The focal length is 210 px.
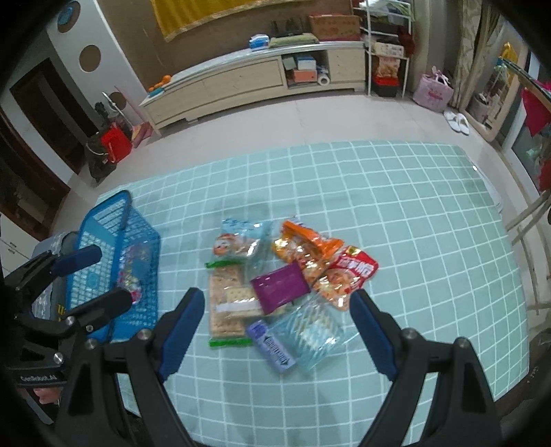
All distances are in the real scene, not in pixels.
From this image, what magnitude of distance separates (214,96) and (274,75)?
451 millimetres

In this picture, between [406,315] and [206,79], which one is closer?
[406,315]

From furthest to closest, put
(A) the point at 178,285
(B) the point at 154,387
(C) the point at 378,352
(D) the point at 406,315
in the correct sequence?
(A) the point at 178,285 > (D) the point at 406,315 > (C) the point at 378,352 > (B) the point at 154,387

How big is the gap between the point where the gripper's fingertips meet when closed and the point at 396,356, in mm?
83

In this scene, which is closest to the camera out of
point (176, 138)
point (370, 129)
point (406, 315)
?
point (406, 315)

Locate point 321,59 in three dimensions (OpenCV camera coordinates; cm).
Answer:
(31.3, -119.3, 105.6)

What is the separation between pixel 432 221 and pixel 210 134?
133.8cm

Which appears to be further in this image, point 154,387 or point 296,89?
point 296,89

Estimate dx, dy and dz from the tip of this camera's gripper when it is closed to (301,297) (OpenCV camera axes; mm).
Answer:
(34, 51, 146)

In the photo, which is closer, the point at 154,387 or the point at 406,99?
the point at 154,387

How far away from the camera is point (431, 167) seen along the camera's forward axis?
323 mm

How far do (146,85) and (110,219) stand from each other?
1658 mm

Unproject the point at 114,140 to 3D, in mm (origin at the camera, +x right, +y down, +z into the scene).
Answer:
(-1411, -810, 1301)

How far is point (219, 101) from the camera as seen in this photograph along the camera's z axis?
49.57 inches

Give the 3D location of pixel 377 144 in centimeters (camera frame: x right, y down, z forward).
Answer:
(21.0, -18.2, 37.3)

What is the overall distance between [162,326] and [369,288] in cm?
26.0

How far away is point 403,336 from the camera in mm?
67

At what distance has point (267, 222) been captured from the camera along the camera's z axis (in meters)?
0.323

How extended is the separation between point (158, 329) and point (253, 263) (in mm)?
241

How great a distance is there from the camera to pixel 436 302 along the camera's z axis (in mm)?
224

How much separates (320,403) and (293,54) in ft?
5.332

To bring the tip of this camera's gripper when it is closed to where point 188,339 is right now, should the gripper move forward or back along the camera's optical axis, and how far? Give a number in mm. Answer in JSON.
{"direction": "back", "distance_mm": 46}

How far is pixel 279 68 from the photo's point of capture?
1059 mm

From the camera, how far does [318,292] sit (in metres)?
0.270

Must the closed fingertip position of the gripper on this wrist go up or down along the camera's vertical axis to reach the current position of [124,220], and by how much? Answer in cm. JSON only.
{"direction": "up", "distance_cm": 5.5}

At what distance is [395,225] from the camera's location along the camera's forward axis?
0.292m

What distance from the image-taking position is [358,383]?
0.670 feet
